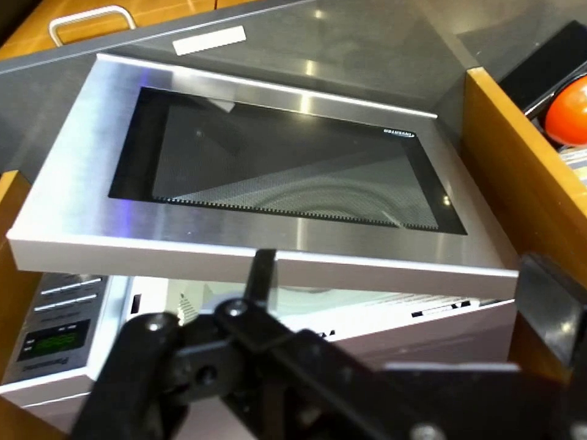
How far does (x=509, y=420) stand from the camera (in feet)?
0.263

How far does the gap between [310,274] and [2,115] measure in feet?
1.404

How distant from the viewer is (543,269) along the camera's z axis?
140mm

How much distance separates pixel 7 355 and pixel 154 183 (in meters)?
0.300

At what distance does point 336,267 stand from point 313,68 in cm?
27.9

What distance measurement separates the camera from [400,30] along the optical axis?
485mm

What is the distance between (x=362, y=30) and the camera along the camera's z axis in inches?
19.03

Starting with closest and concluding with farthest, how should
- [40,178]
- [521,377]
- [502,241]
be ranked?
1. [521,377]
2. [40,178]
3. [502,241]

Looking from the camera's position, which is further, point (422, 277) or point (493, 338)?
point (493, 338)

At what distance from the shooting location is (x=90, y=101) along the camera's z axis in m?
0.405

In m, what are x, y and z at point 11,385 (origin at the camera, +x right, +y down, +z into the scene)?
(-0.256, 0.151, 0.422)

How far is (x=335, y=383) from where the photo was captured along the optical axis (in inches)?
3.23

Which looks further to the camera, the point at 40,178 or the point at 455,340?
the point at 455,340

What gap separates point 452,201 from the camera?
422mm

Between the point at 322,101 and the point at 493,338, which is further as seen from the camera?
the point at 322,101

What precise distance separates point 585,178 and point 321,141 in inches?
13.37

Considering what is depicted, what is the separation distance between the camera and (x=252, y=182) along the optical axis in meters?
0.383

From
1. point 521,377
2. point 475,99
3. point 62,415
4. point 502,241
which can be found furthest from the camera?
point 475,99

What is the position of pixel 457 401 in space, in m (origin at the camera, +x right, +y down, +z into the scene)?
(0.032, 0.035, 0.085)

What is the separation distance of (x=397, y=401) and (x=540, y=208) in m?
0.400

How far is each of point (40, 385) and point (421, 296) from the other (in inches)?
14.00

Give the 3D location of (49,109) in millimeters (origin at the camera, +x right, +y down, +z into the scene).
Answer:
(-278, -127, 528)

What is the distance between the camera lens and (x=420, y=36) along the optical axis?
0.491 m
